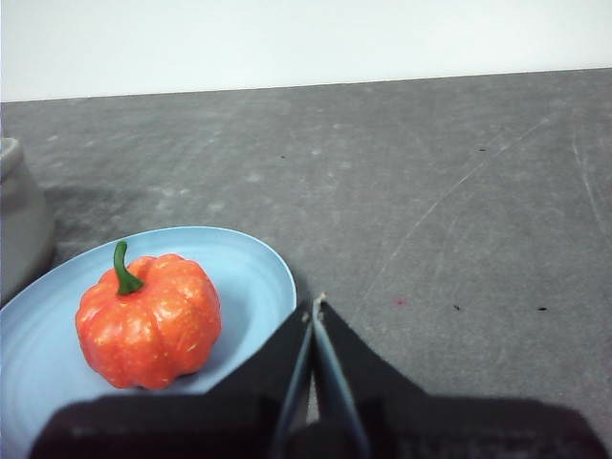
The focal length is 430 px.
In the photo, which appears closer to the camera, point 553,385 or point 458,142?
point 553,385

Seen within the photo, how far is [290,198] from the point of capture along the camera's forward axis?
425mm

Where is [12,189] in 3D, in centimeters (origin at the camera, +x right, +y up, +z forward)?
(-19.5, 2.5, 28.0)

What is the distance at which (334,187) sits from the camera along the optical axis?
1.426 ft

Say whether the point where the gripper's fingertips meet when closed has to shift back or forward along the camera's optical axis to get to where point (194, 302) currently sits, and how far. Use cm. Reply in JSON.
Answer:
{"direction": "forward", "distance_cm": 10.8}

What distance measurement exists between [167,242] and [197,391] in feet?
0.46

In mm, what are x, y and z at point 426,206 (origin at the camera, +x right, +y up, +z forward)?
(101, 20, 389)

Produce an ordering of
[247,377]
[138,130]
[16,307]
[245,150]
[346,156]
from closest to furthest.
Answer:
[247,377] → [16,307] → [346,156] → [245,150] → [138,130]

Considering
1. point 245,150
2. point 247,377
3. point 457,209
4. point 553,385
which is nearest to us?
point 247,377

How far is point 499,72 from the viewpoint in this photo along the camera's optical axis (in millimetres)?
689

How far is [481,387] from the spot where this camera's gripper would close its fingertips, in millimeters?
151

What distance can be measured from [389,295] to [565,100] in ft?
1.42

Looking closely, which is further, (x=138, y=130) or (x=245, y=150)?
(x=138, y=130)

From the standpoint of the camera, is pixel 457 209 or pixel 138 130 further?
pixel 138 130

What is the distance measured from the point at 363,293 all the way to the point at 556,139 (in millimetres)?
316

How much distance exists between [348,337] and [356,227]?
27.4 cm

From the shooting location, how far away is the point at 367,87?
69.9 cm

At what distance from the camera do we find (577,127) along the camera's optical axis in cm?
49.0

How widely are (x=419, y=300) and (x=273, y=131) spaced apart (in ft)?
1.18

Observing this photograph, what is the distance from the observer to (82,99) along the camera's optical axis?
0.79 meters

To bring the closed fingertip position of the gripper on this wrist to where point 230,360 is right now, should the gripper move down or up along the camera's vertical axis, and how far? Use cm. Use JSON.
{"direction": "down", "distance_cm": 5.6}

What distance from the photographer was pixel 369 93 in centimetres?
67.4

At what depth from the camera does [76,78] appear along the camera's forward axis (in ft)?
2.62

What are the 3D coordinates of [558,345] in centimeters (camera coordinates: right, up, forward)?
(14.4, -6.9, 25.4)

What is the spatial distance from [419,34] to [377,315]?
54.5 centimetres

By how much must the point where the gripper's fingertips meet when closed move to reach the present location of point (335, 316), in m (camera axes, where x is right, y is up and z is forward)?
(0.006, 0.002, -0.020)

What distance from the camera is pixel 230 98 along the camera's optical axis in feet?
2.34
